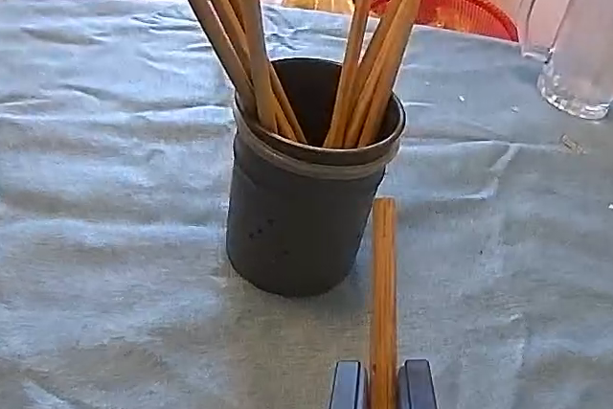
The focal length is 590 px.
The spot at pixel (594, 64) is 5 centimetres above the work surface.
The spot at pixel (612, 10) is 11 centimetres above the work surface.
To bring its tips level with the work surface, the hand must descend 13 centimetres.
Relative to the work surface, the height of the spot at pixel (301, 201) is 7 centimetres.
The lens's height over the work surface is 25 centimetres.
